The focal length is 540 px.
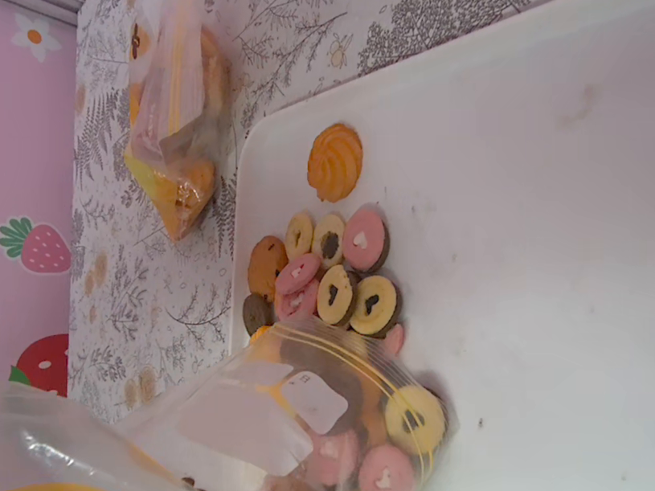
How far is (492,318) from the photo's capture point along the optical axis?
9.48 inches

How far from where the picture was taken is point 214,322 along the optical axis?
1.420ft

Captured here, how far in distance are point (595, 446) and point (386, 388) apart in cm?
8.8

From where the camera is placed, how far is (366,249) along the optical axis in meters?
0.296

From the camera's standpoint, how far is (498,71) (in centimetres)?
25.2

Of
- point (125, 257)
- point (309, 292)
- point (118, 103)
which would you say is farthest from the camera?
point (118, 103)

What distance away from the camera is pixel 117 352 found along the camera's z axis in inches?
22.66

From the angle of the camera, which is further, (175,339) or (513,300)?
(175,339)

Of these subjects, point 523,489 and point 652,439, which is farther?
point 523,489

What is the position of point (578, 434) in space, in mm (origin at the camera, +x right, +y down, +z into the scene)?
(99, 70, 205)

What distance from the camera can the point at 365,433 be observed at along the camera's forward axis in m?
0.228

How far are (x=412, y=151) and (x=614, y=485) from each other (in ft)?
0.561

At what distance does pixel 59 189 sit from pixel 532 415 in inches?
29.50

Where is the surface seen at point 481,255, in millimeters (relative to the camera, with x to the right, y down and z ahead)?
(71, 5, 250)

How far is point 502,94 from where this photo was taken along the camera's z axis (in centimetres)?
24.9

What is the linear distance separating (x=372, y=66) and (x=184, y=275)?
0.248 metres

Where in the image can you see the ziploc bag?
(243, 463)

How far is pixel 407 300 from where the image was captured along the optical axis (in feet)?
0.917
